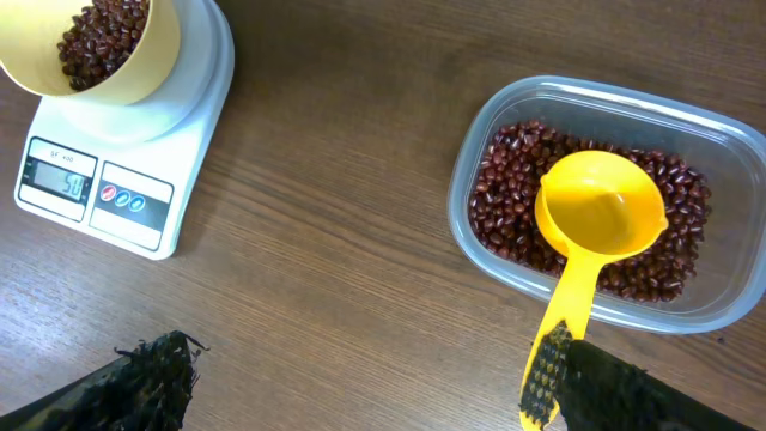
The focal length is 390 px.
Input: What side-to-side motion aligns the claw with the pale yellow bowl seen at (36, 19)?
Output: left 25.3 cm
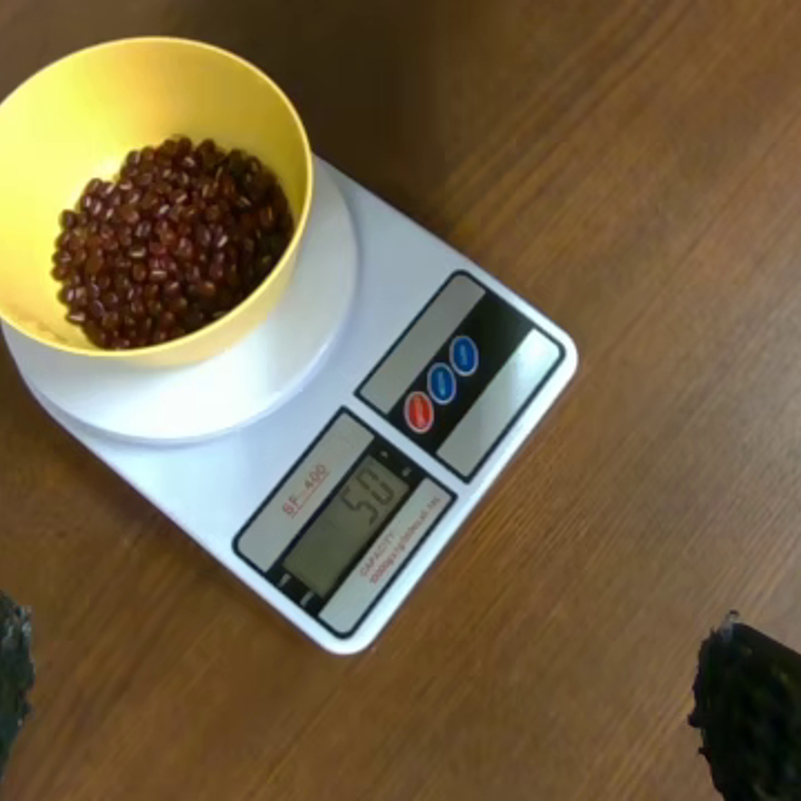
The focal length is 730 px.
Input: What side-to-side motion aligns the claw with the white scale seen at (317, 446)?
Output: left 2.2 cm
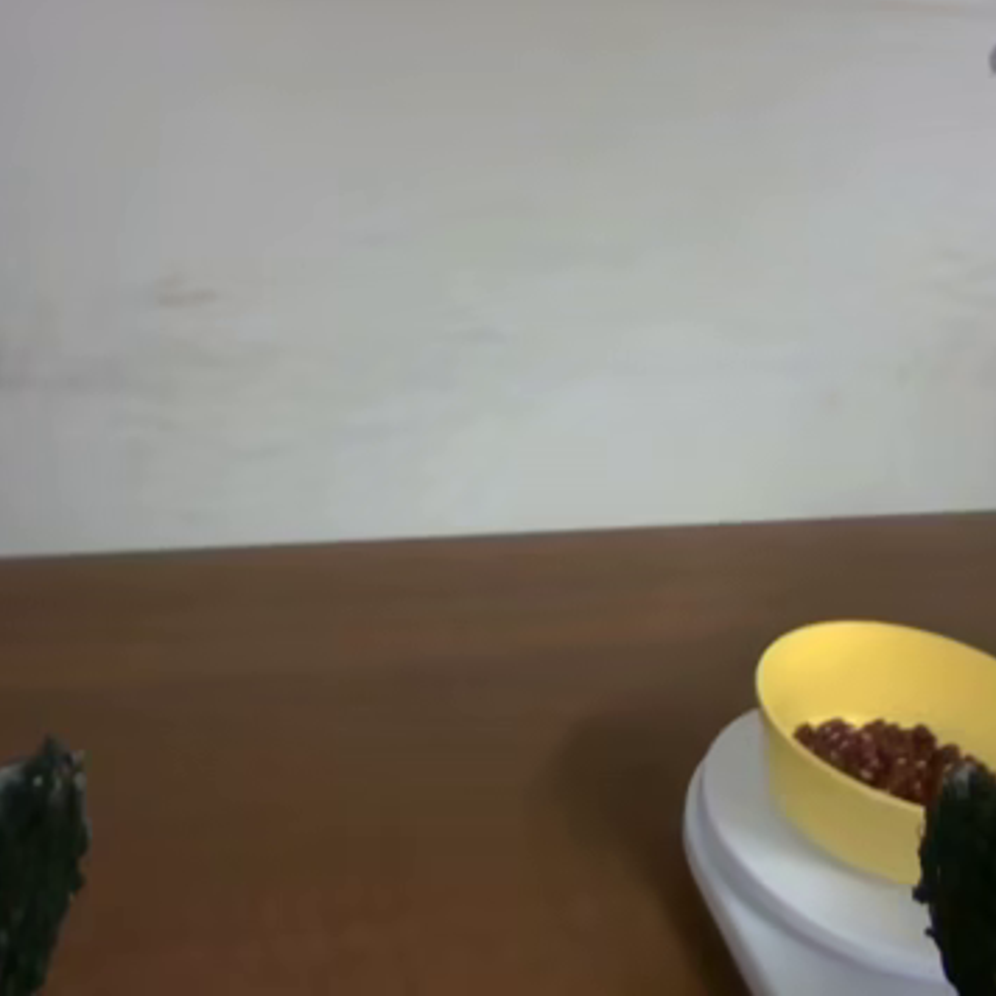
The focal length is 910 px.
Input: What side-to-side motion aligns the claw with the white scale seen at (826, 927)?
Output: right 10.5 cm
